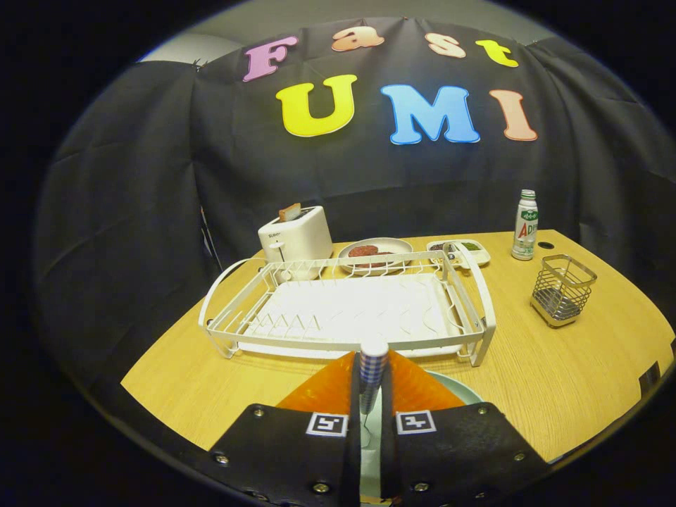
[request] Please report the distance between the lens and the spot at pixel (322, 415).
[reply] About 67 mm.
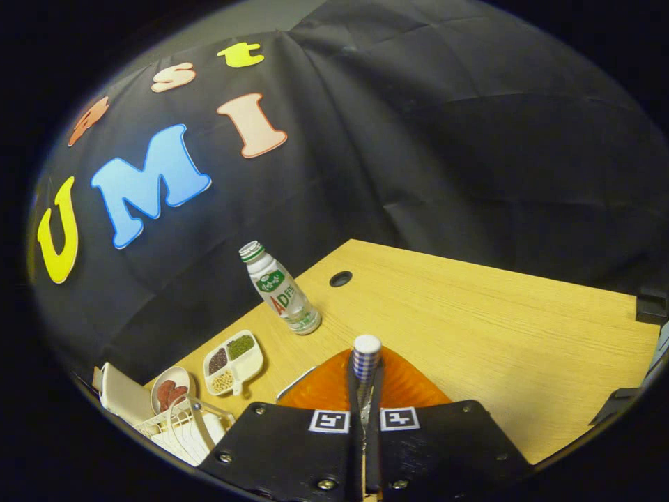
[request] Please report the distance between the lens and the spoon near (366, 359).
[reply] About 97 mm.
